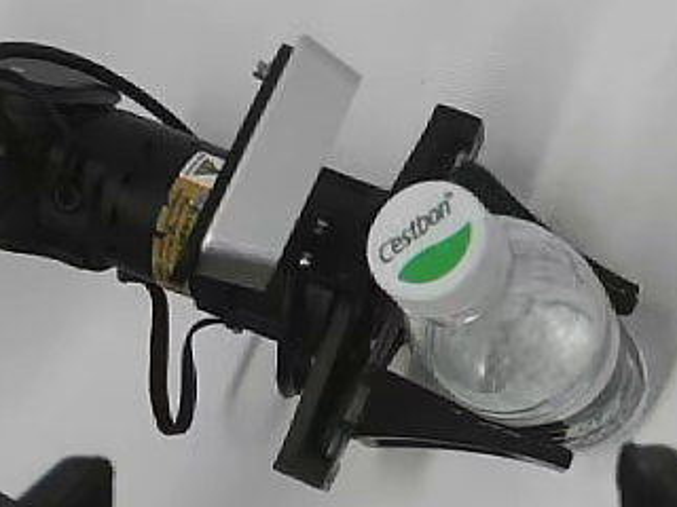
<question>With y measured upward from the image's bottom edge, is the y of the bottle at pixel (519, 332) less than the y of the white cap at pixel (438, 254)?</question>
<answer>yes</answer>
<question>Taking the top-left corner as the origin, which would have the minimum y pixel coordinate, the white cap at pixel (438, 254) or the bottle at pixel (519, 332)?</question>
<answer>the white cap</answer>
